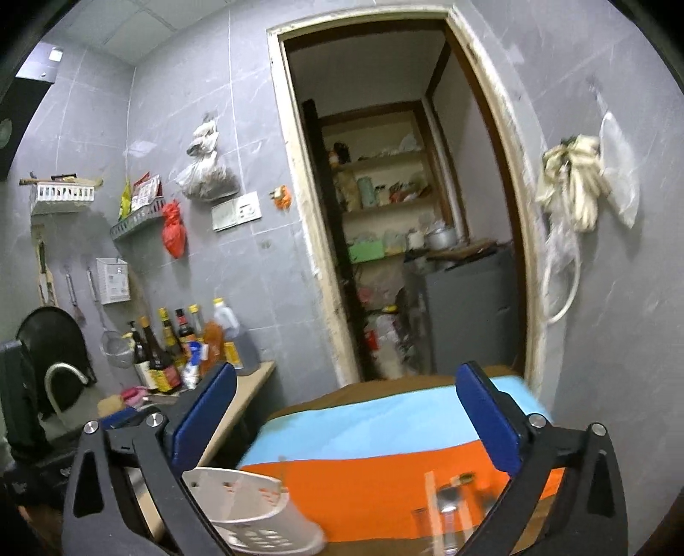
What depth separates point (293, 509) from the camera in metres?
0.190

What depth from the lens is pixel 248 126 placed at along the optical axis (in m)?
0.701

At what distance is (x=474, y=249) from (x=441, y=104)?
3.630ft

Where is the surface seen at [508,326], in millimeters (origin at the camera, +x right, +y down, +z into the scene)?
(836, 192, 1145)

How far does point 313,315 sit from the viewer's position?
0.810m

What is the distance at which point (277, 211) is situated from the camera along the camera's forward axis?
2.471 ft

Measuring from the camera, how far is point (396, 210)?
204.0 centimetres

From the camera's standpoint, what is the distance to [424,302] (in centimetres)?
118.9

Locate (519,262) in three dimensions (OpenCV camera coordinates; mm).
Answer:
(645, -95, 808)

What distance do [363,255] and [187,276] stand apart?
1317mm

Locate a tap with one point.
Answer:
(48, 382)

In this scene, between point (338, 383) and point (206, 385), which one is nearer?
point (206, 385)

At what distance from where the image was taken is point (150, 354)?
67.7cm

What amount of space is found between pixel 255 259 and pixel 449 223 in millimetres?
1555

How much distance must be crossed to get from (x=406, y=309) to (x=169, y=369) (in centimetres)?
139.6

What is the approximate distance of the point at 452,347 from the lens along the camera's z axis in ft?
3.819

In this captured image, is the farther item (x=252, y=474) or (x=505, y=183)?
(x=505, y=183)

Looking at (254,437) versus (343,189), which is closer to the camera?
(254,437)
